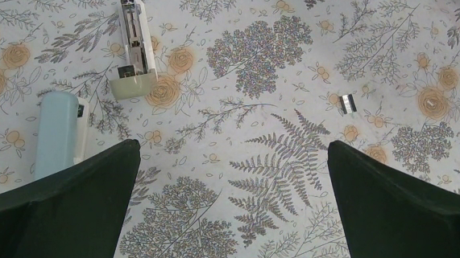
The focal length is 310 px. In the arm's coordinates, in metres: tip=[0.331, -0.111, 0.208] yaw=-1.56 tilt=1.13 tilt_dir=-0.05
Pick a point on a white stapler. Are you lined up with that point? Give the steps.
White stapler: pixel (138, 76)
Where the gripper would land if it went straight down: (212, 169)
Offset right in the picture: about -0.075 m
Offset up in the picture: about 0.084 m
Picture right, in the arm's axes = (cos(yaw), sin(yaw)) = (cos(-1.56), sin(-1.56)) = (0.011, -1.000)
Picture up, in the arm's axes = (-sin(yaw), cos(yaw)) = (1.000, 0.011)
Move = offset right * picture right + offset up * picture up = -0.075 * (0.011, -1.000) + 0.084 * (1.000, 0.011) = (0.083, 0.076) m
New position = tip + move = (0.331, -0.111) + (0.083, 0.076) = (0.414, -0.035) m
Length of the move = sqrt(0.083^2 + 0.076^2) = 0.113 m
Lined up (within 0.02 m)? 0.113 >= 0.02, so no
